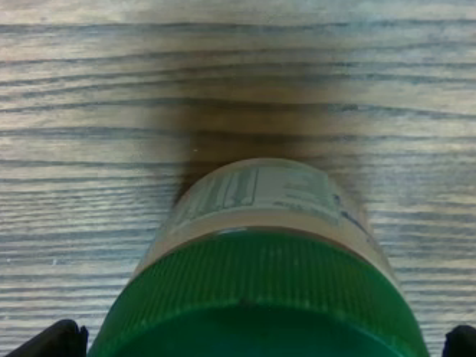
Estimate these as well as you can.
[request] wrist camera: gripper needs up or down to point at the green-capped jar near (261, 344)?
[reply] up
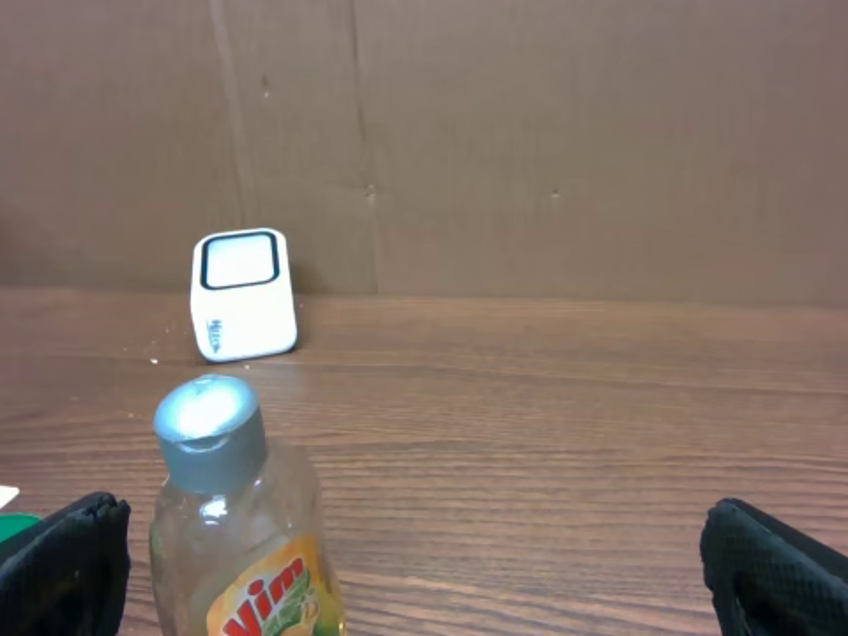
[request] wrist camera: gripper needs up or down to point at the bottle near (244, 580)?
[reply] down
